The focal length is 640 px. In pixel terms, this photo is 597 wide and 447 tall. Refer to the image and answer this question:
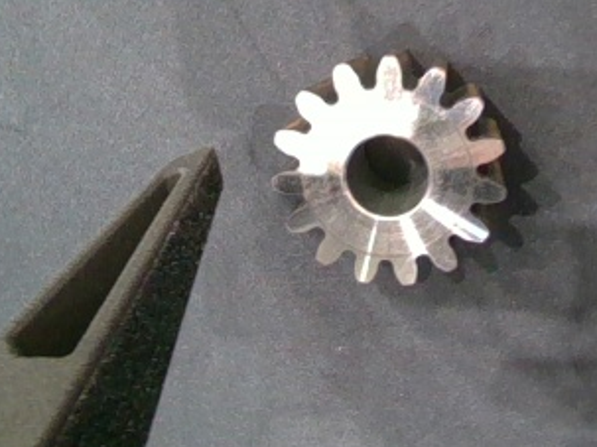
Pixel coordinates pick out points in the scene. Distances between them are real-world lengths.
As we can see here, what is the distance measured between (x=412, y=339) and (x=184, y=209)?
0.225 ft

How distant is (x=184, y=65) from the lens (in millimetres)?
142

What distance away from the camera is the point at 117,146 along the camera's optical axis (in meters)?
0.152

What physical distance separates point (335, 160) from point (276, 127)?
0.089 feet

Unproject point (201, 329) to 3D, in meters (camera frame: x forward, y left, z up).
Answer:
(0.162, 0.022, -0.026)

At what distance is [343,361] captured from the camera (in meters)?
0.157

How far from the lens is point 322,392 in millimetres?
161

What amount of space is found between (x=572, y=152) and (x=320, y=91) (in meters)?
0.055

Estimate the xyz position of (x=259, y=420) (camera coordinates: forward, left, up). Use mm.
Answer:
(168, 9, -50)

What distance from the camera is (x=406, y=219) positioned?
118mm

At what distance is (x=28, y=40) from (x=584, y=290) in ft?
0.442

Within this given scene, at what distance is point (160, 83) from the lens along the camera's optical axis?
14.5cm

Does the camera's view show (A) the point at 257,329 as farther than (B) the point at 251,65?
Yes

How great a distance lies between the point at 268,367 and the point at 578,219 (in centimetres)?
8.2

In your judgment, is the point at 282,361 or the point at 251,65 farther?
the point at 282,361

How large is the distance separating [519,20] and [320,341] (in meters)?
0.087

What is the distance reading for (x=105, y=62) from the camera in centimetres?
14.6

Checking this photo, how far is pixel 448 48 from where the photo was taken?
0.418 ft

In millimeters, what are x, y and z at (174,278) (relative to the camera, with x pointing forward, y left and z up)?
(106, 19, -9)

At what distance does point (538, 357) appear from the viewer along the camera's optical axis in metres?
0.145

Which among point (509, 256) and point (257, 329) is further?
point (257, 329)

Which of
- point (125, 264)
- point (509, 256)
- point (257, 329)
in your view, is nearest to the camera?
point (125, 264)

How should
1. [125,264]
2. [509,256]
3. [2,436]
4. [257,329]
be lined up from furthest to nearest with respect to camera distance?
[257,329], [509,256], [125,264], [2,436]
